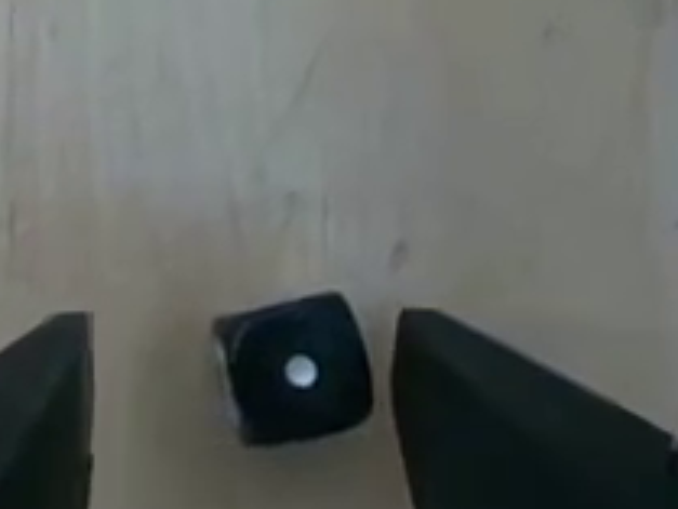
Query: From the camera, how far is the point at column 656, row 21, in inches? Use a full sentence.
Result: Along the camera's viewing axis, the point at column 656, row 21 is 5.2 inches out.
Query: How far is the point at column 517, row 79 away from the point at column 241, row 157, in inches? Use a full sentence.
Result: distance from the point at column 517, row 79 to the point at column 241, row 157 is roughly 1.3 inches
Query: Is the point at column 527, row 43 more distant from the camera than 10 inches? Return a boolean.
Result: False
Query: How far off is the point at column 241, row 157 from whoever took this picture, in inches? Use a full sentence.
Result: The image puts the point at column 241, row 157 at a depth of 4.8 inches.
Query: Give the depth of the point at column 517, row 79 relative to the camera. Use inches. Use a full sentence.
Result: From the viewpoint of this photo, the point at column 517, row 79 is 5.1 inches away.
